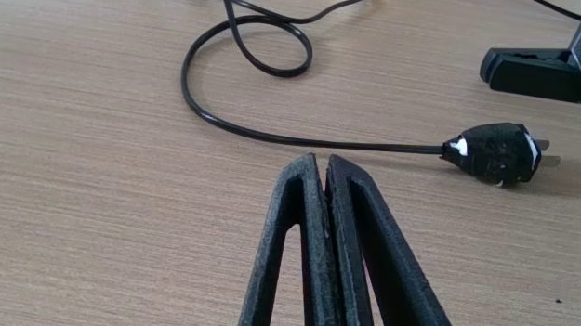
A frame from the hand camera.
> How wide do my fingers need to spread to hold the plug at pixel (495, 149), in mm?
32 millimetres
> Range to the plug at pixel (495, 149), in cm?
30.8 centimetres
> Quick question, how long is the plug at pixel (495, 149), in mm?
50 millimetres
